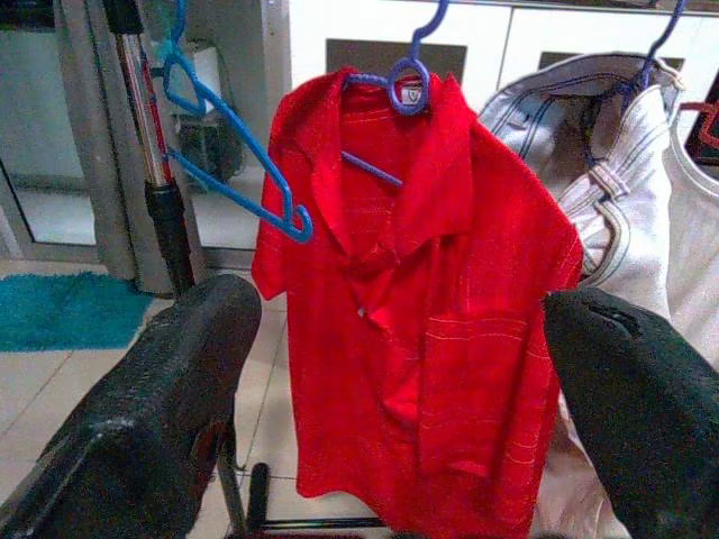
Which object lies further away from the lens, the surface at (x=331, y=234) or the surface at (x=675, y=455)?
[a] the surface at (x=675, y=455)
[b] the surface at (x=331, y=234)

b

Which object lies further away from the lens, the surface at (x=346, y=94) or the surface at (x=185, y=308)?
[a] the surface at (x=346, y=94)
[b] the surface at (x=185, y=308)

a

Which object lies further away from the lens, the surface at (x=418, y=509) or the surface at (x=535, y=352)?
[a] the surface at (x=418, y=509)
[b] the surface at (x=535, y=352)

a

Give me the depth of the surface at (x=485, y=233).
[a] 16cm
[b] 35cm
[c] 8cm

b

